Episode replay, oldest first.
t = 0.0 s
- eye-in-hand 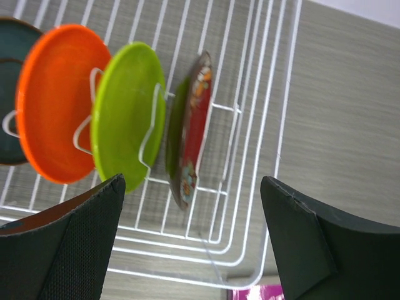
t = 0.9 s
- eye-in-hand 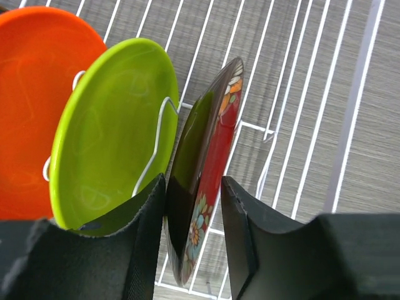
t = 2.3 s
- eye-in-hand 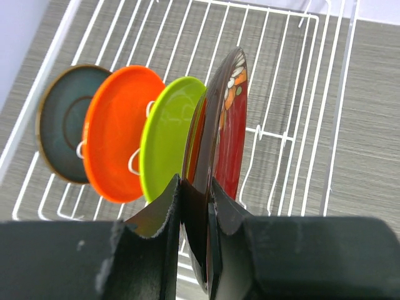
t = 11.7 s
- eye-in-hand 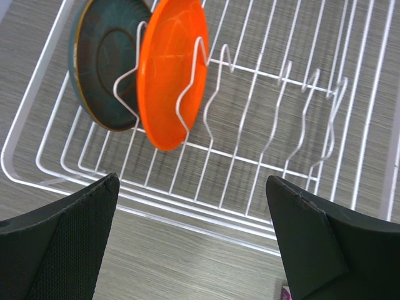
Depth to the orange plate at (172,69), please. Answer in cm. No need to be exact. About 23cm.
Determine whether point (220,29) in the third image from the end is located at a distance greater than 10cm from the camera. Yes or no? Yes.
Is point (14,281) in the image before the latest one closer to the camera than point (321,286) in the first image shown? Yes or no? Yes.
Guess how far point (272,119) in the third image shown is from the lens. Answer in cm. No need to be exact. About 34cm.
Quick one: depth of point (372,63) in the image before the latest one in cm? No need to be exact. About 35cm.
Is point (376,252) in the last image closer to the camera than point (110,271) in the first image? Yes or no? Yes.
